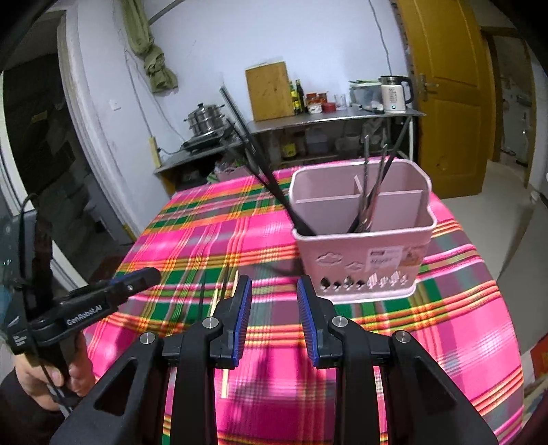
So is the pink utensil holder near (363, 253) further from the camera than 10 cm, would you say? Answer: Yes
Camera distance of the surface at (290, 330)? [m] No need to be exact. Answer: 0.23 m
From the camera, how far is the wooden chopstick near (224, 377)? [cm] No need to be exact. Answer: 20 cm
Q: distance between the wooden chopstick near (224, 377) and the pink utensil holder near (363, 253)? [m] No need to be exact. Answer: 0.21 m
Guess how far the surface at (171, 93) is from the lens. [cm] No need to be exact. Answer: 137 cm
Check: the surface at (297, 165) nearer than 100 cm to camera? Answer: No
